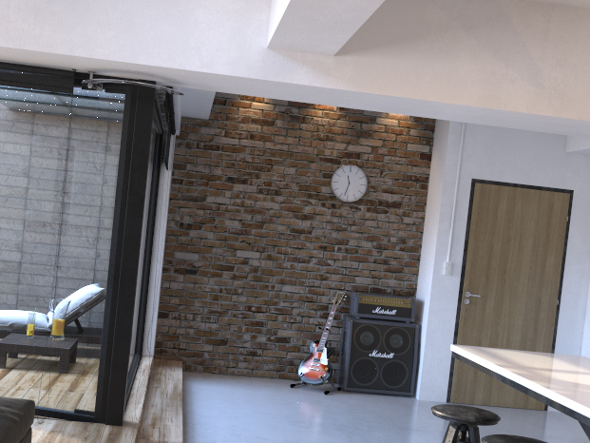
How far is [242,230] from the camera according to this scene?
8.14m

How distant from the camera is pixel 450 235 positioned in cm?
791

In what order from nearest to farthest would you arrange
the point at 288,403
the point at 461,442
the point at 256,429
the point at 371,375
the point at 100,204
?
the point at 461,442 → the point at 100,204 → the point at 256,429 → the point at 288,403 → the point at 371,375

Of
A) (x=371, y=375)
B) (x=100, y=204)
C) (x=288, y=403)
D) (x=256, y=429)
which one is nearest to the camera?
(x=100, y=204)

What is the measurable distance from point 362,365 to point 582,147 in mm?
2834

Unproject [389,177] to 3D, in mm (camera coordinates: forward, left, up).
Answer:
(8329, -923, 431)

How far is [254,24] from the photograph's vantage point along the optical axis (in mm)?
4544

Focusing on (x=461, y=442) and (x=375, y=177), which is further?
(x=375, y=177)

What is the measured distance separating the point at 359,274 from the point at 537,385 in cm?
462

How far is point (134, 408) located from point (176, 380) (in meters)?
1.61

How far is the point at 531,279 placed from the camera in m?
8.03

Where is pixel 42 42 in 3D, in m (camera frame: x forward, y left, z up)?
(4.40, 1.31, 0.93)

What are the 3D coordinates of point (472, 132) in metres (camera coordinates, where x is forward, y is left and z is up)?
(7.96, -1.66, 0.83)

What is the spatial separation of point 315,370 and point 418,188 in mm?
2069

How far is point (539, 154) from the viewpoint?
8.04 m

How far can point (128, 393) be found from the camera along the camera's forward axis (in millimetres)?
5895

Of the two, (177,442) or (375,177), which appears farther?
(375,177)

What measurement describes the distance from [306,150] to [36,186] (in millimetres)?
3567

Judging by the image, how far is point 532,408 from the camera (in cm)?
803

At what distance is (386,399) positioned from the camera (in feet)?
25.4

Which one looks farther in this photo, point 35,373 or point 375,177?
point 375,177

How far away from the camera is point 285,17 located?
3.87m

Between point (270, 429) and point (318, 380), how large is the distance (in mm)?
1683
